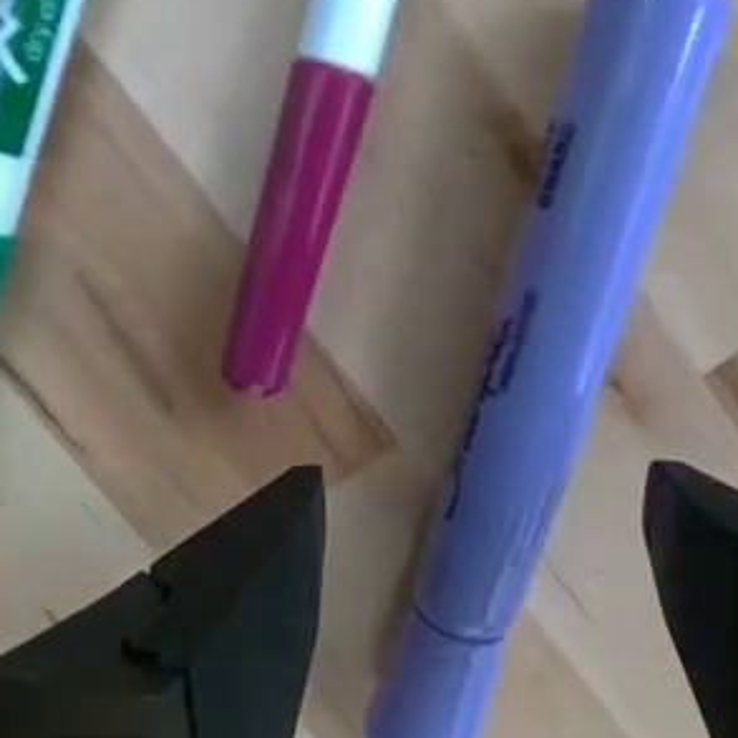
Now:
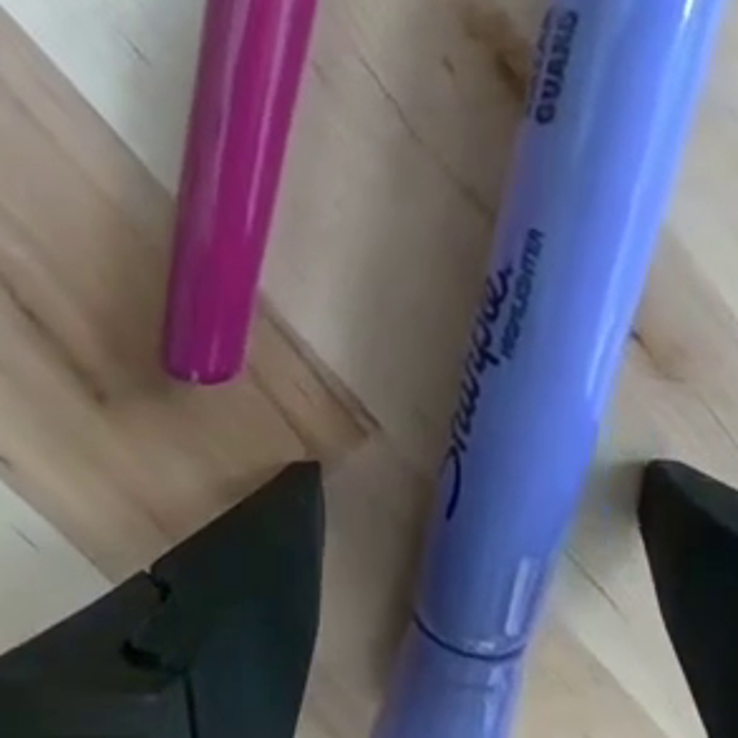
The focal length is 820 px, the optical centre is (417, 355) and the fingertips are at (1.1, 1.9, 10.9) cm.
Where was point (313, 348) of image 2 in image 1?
[347, 374]
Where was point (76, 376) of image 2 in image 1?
[150, 386]
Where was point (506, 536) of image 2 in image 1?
[495, 536]
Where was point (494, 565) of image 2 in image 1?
[484, 561]
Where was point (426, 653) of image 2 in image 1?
[422, 637]
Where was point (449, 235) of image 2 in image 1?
[463, 293]
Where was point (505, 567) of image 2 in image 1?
[492, 564]
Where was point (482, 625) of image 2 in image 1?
[470, 614]
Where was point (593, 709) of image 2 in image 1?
[555, 698]
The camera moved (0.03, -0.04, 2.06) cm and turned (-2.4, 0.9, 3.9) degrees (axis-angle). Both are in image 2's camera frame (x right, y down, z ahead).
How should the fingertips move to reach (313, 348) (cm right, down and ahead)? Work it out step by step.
In image 1: (347, 374)
Lens distortion: small
With the camera's turn undone = (347, 374) rotated by (2.4, -0.9, -3.9) degrees = (334, 345)
Shift in x = 334 - 313 = 21 px
Pixels from centre = 334 - 417 = -83 px
Depth = (focal length * move right - pixels from centre * move ahead) / shift = (820 * 0.03 - (-83) * 2.06) / 21 = (24.6 - (-170.98)) / 21 = 195.58 / 21 = 9.3 cm
Right of the camera = (x - centre x) * depth / focal length = (313 - 417) * 9.3 / 820 = -1.2 cm
Down from the camera = (y - centre y) * depth / focal length = (348 - 355) * 9.3 / 820 = -0.1 cm
From the fingertips = (right, down, depth) - fingertips = (-1.2, -0.1, 9.3) - (1.1, 1.9, 10.9) = (-2.3, -2.0, -1.6) cm
If I closed now, would that point be between the fingertips? no
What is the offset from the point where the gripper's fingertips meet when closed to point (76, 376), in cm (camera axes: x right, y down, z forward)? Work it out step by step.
In image 1: (150, 386)
Lens distortion: small
With the camera's turn undone = (150, 386) rotated by (2.4, -0.9, -3.9) degrees = (138, 370)
Shift in x = 138 - 76 = 62 px
Pixels from centre = 138 - 417 = -279 px
Depth = (focal length * move right - pixels from centre * move ahead) / shift = (820 * 0.03 - (-279) * 2.06) / 62 = (24.6 - (-574.74)) / 62 = 599.34 / 62 = 9.7 cm
Right of the camera = (x - centre x) * depth / focal length = (76 - 417) * 9.7 / 820 = -4.0 cm
Down from the camera = (y - centre y) * depth / focal length = (376 - 355) * 9.7 / 820 = 0.2 cm
From the fingertips = (right, down, depth) - fingertips = (-4.0, 0.2, 9.7) - (1.1, 1.9, 10.9) = (-5.1, -1.7, -1.2) cm
If I closed now, would that point be between the fingertips? no
